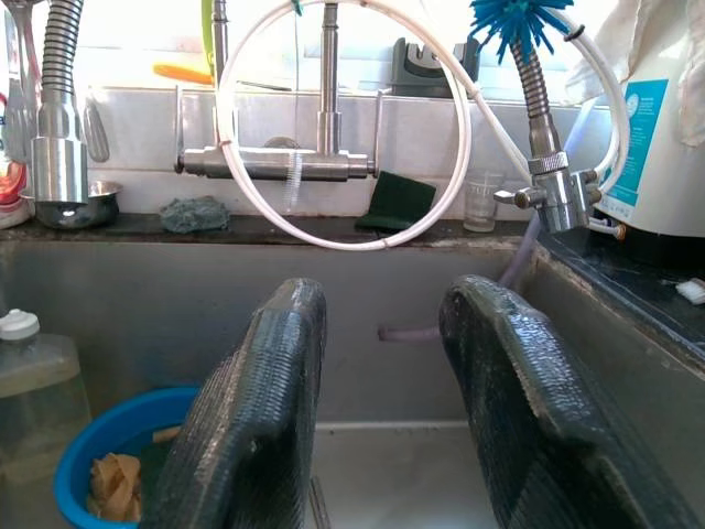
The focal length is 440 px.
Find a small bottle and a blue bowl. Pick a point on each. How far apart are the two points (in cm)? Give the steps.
Small bottle: pixel (28, 376), depth: about 39.1 cm
Blue bowl: pixel (75, 468), depth: about 38.1 cm
Gap across the image: about 9.3 cm
Depth gap = 39.1 - 38.1 = 1.0 cm
Straight-line distance = sqrt(gap across the image^2 + depth gap^2) = sqrt(9.3^2 + 1.0^2) = 9.4 cm
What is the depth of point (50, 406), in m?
0.410
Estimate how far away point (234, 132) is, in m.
0.391
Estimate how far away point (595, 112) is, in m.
0.428
